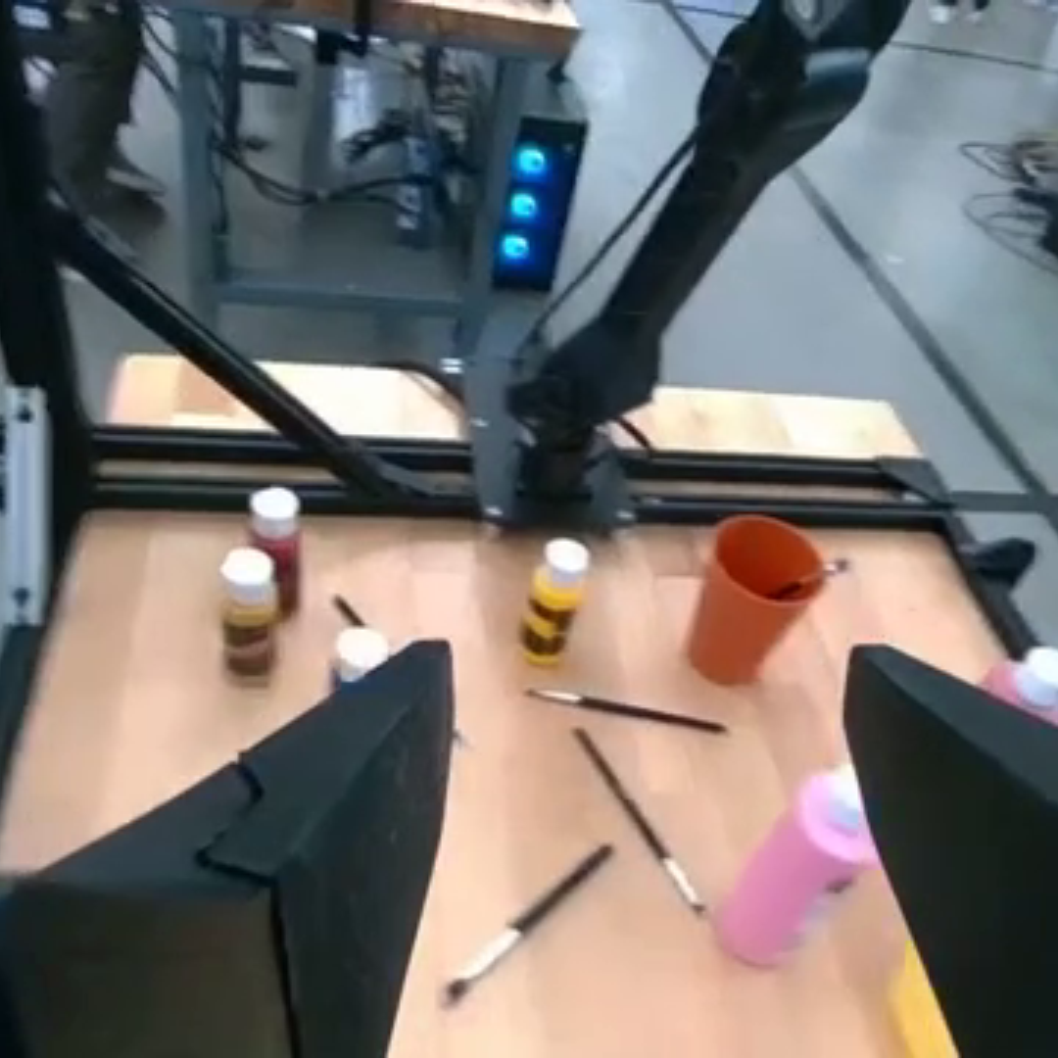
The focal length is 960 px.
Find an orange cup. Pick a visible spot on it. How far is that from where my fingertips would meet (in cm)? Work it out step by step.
Where the fingertips would meet: at (664, 685), depth: about 10.9 cm
Orange cup: at (762, 548), depth: about 67.8 cm
Forward = object depth - fingertip depth = 67.8 - 10.9 = 56.9 cm
Right of the fingertips: about 12.5 cm
Down from the fingertips: about 0.0 cm
Total distance = sqrt(forward^2 + right^2 + down^2) = sqrt(56.9^2 + 12.5^2 + 0.0^2) = 58.3 cm
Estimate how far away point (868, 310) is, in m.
3.00
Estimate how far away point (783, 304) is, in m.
2.93
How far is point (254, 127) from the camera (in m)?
2.73
